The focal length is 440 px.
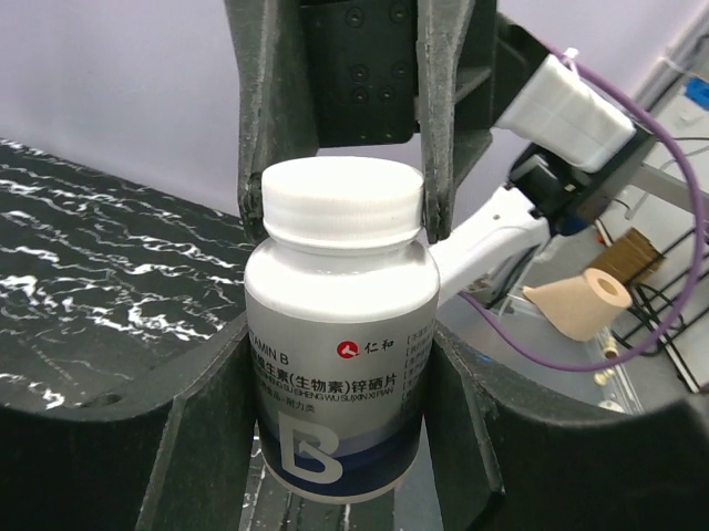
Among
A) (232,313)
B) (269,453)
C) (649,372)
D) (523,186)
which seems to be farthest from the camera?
(649,372)

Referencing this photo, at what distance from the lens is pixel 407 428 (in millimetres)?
115

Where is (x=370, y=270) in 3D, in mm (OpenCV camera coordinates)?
(5, 0, 94)

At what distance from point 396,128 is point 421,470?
47.9 centimetres

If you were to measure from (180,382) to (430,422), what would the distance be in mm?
72

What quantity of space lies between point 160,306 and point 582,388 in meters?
0.691

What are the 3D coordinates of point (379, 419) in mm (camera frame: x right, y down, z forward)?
(8, 37, 106)

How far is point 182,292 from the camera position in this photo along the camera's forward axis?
1.970ft

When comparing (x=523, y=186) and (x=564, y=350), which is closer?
(x=523, y=186)

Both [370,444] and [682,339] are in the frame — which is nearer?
[370,444]

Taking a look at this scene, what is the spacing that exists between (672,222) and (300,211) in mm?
3080

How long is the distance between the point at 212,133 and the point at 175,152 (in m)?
0.079

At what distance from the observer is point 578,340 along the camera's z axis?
830 mm

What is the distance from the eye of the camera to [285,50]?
0.129 m

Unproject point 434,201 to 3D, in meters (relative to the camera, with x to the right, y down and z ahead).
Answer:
(0.020, -0.015, 0.097)

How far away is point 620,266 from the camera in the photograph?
8.403 ft

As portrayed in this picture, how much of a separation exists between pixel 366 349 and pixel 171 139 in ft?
2.312

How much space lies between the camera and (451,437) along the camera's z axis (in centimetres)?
10.1

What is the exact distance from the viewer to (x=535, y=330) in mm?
812

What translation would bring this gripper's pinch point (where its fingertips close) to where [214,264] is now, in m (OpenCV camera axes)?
(-0.198, -0.024, 0.509)

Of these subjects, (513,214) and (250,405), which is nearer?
(250,405)

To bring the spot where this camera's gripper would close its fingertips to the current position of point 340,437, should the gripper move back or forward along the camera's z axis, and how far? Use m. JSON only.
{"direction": "back", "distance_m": 0.043}

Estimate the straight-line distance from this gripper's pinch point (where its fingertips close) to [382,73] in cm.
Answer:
9.2

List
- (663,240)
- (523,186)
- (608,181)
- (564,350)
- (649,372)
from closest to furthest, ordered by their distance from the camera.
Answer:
(608,181), (523,186), (564,350), (649,372), (663,240)

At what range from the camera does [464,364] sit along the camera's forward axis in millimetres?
98

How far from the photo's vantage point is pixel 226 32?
58.5 cm

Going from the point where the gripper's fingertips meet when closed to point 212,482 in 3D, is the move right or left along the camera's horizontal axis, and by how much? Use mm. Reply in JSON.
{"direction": "left", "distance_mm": 26}
